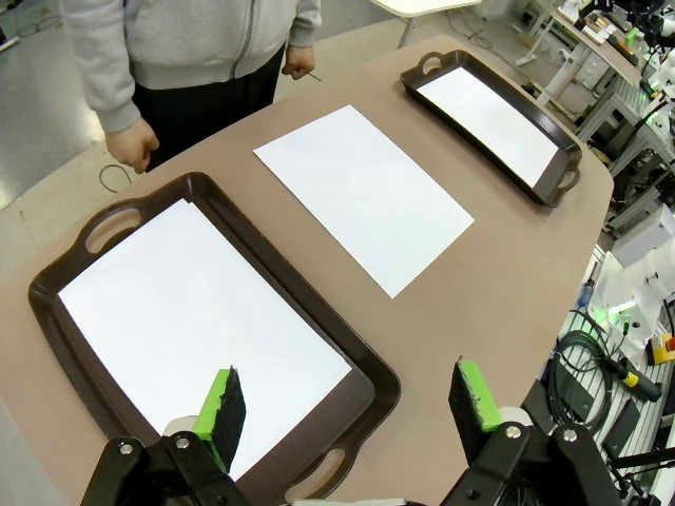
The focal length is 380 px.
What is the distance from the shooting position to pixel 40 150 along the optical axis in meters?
1.415

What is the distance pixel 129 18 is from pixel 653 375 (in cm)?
131.5

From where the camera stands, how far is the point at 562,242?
24.21 inches

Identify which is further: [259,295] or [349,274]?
[349,274]

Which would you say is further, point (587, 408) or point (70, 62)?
point (70, 62)

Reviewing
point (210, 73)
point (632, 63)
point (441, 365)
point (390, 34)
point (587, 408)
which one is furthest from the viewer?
point (390, 34)

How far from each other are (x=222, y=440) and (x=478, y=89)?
872 millimetres

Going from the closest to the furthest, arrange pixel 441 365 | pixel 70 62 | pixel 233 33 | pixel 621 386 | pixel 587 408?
pixel 441 365 < pixel 233 33 < pixel 587 408 < pixel 621 386 < pixel 70 62

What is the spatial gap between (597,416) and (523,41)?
11.650ft

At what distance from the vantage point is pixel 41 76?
163.0 cm

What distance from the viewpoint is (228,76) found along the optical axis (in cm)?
59.2

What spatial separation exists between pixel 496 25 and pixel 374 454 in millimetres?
3876

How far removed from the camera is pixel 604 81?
106.58 inches

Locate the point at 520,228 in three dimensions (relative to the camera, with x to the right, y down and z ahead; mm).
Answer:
(317, -48, 601)

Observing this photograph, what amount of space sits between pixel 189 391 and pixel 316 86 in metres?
0.544

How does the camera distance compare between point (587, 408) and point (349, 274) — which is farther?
point (587, 408)

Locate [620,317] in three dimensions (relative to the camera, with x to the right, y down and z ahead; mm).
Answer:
(657, 142, 698)

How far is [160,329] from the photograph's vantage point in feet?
1.306

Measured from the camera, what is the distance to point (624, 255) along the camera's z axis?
1721 mm

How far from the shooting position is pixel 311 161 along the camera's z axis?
56.2cm

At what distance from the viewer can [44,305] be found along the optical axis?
14.37 inches

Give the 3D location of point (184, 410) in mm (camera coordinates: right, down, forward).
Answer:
(-163, 166, 365)

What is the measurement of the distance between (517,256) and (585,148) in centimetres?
49.0
